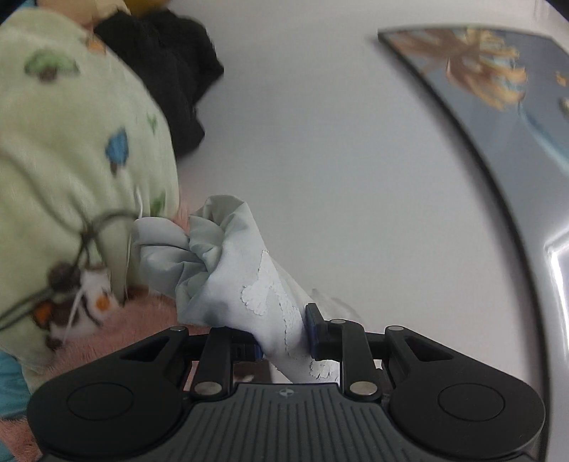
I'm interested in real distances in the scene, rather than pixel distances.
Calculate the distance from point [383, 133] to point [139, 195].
It's about 51 cm.
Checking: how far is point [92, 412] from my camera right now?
Roughly 4 cm.
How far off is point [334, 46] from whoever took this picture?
It's roughly 69 cm from the lens.
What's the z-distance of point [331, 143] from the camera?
I'd estimate 56 cm.
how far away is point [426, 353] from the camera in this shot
8 cm or so.
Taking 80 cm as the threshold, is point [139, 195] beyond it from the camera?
no
